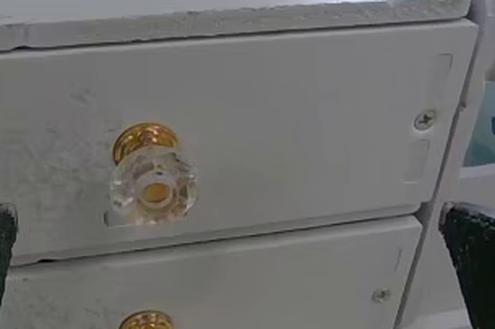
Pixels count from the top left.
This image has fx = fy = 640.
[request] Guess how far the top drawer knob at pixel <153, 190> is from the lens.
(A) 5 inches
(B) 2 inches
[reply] A
